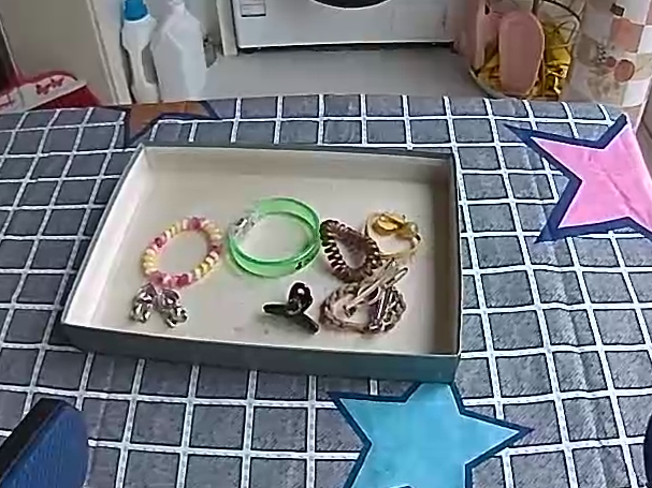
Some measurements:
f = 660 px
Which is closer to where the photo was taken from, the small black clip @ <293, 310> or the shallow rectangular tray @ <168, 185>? the small black clip
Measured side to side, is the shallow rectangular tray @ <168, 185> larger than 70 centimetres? no
